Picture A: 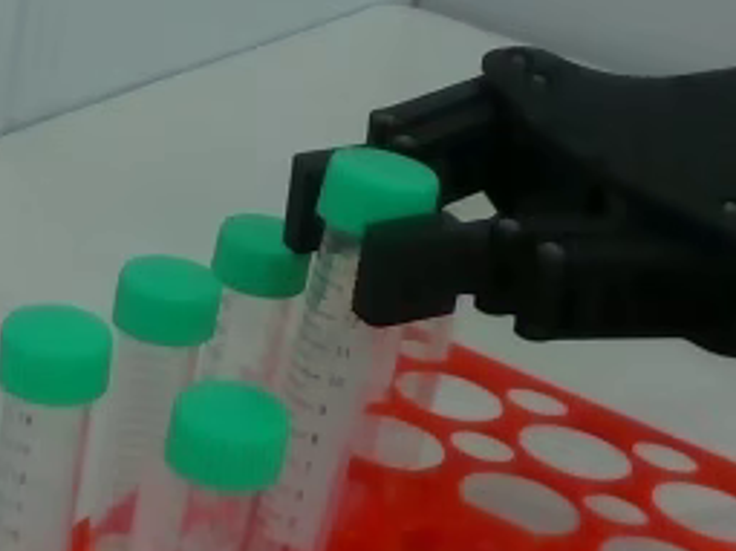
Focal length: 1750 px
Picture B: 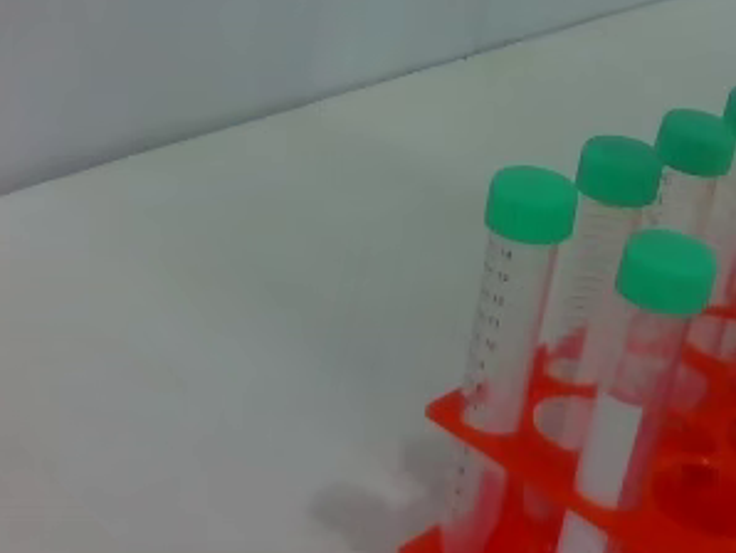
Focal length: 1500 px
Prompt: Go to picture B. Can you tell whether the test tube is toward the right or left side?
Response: right

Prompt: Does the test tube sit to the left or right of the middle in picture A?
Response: left

